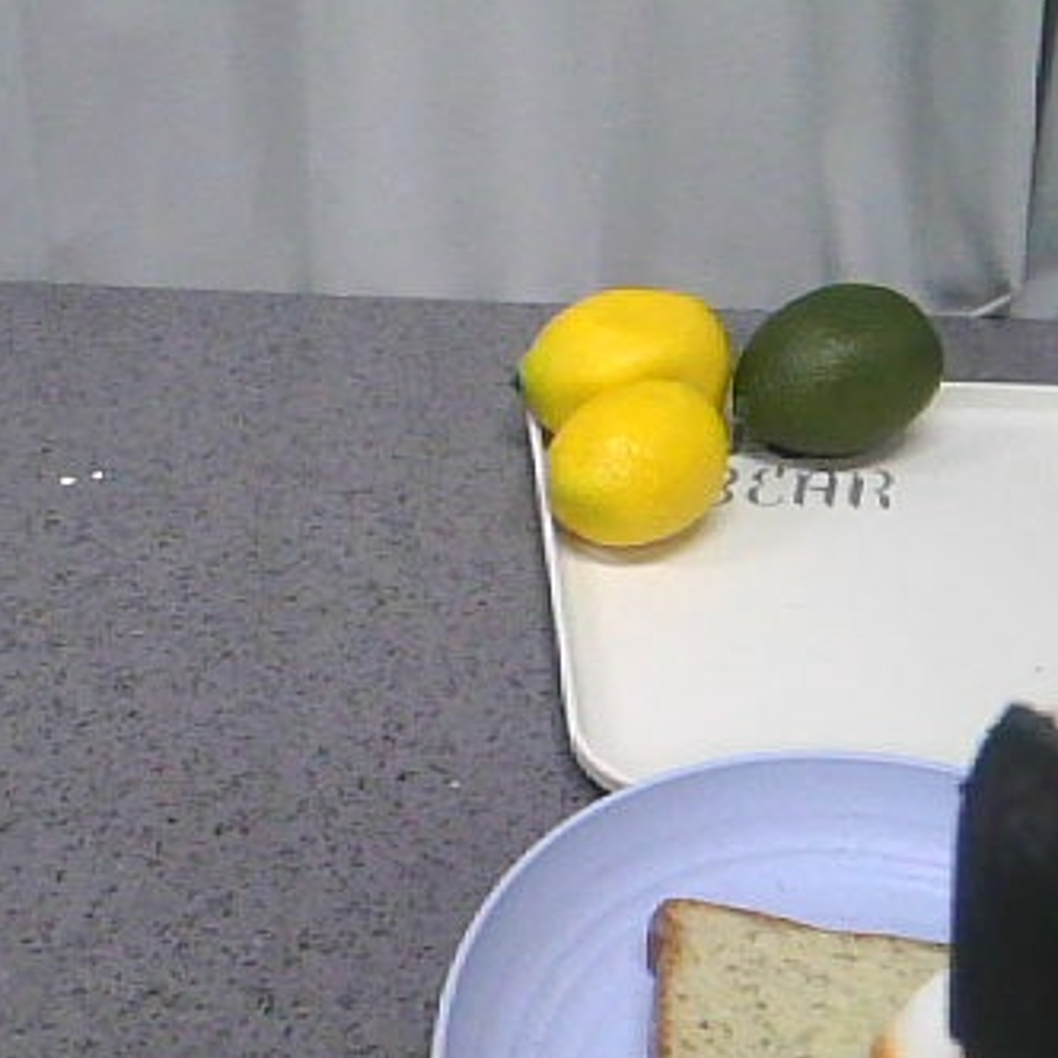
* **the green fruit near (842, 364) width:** 3 inches
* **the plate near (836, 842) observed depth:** 17 inches
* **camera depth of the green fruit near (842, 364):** 23 inches
